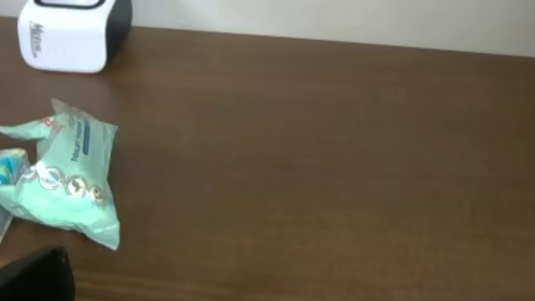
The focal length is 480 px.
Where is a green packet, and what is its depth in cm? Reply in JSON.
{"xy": [59, 195], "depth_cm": 29.7}
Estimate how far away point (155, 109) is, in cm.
45.5
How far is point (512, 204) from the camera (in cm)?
37.4
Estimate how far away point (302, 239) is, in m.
0.326
